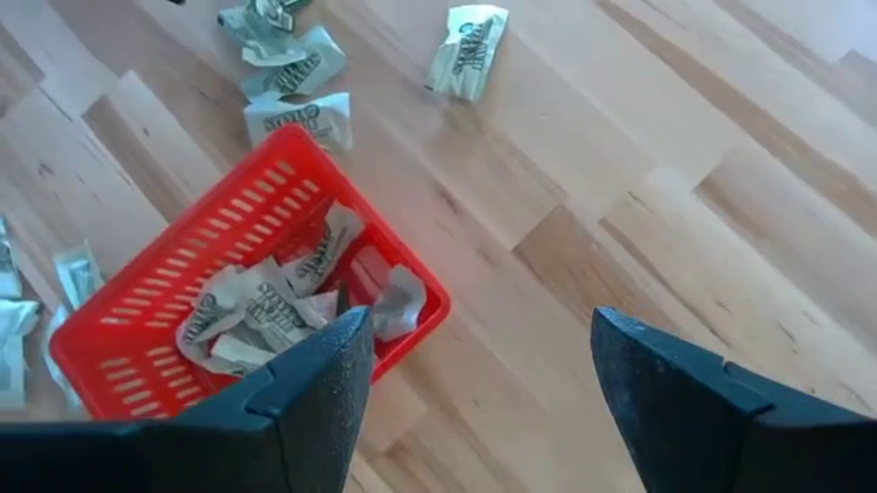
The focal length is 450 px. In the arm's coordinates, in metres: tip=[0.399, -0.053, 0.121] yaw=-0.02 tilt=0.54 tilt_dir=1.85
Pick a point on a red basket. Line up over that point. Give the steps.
Red basket: at (254, 219)
Where the gripper would land: (507, 319)
Error right in the image ≈ -0.128 m
Error up in the image ≈ 0.050 m
Image right, in the arm's axes = (cos(yaw), sin(yaw)) = (cos(-0.02), sin(-0.02)) = (1.000, -0.020)
Image up, in the arm's axes = (-sin(yaw), cos(yaw)) = (0.020, 1.000)
Move = error right * image right + error up * image up = -0.128 * (1.000, -0.020) + 0.050 * (0.020, 1.000) = (-0.127, 0.053) m
Goal = tip + move = (0.399, -0.053) + (-0.127, 0.053) = (0.272, 0.000) m
Distance to move = sqrt((-0.127)^2 + 0.053^2) = 0.138 m
Lined up to begin with (within 0.02 m)? 0.138 >= 0.02, so no
